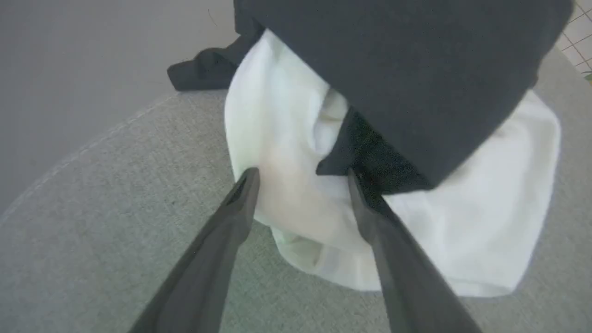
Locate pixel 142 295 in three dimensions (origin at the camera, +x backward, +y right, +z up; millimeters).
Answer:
(-130, -88, -81)

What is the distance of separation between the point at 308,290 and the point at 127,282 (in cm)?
10.8

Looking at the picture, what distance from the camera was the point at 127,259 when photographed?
5.40 inches

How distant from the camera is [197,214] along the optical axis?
145 millimetres

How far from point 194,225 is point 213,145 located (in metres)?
0.05

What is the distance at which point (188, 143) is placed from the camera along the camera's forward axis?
164 millimetres

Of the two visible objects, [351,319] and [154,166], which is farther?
[154,166]

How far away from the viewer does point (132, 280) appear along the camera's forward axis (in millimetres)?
133

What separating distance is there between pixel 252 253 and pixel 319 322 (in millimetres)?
54

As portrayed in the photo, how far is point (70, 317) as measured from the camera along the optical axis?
0.423 feet

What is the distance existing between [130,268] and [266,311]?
0.09 metres

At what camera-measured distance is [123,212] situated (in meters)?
0.15

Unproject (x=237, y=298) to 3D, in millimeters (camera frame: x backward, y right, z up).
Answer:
(-128, -32, -80)

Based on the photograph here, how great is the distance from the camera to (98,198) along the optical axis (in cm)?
15.2

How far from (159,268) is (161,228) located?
0.02 meters

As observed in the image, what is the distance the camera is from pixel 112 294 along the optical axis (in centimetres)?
13.1

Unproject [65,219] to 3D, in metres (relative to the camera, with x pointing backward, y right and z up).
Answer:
(-0.149, -0.154, -0.042)

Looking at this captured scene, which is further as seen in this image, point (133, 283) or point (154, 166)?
point (154, 166)

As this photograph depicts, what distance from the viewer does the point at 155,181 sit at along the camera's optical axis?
0.15 m
